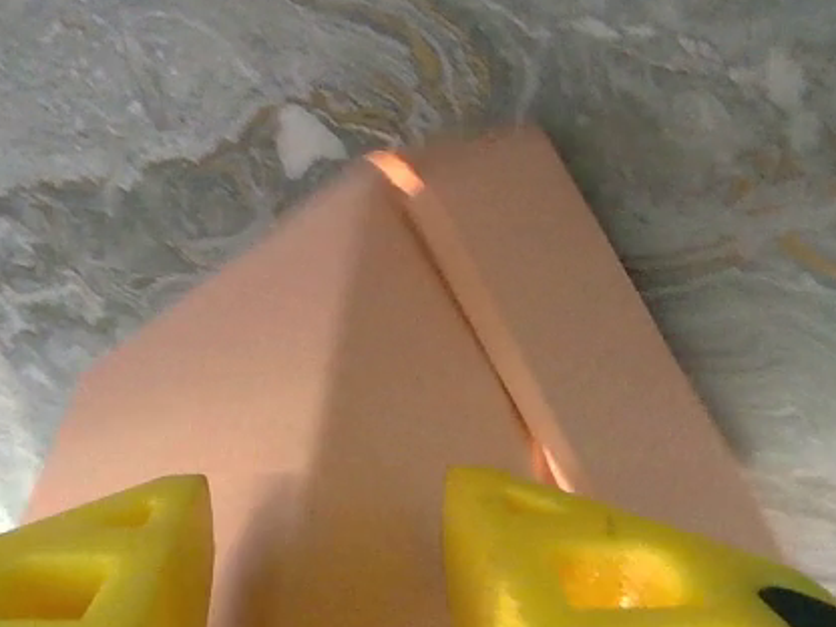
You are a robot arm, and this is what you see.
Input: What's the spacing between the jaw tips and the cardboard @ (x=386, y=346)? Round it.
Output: It's 2 cm.
